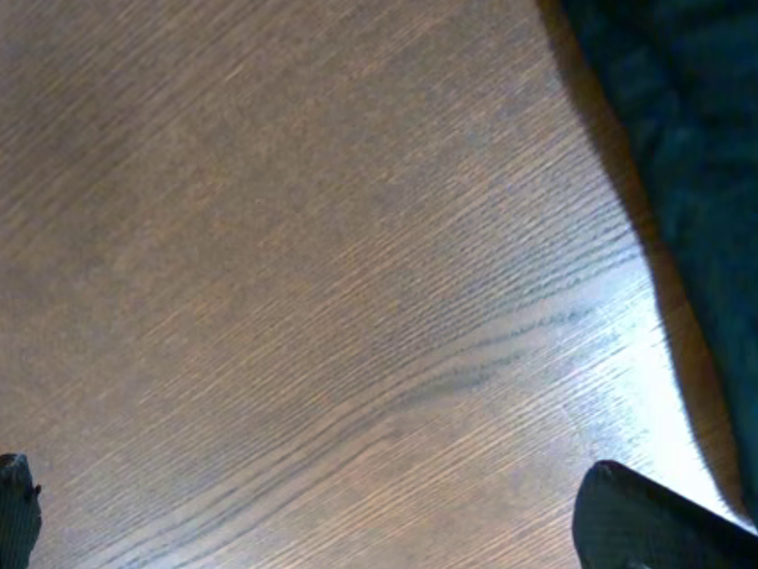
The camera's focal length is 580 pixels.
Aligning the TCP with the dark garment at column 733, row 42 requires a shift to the right.
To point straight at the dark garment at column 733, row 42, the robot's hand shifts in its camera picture up.
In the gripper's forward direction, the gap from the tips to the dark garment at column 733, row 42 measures 14.5 centimetres.
